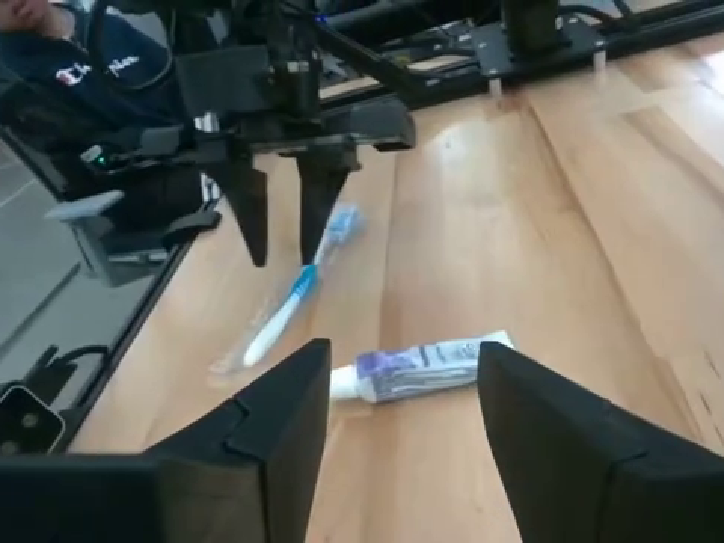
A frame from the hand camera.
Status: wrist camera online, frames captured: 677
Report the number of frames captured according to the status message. The status message says 677 frames were captured.
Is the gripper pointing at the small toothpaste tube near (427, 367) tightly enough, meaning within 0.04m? Nope.
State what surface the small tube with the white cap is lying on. a wooden tabletop
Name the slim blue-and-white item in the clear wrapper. a toothbrush
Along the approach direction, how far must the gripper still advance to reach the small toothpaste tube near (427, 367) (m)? 0.118m.
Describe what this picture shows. A robot gripper is over a wooden table holding a small toothpaste tube and a wrapped toothbrush, with another robot arm and a seated person in the background.
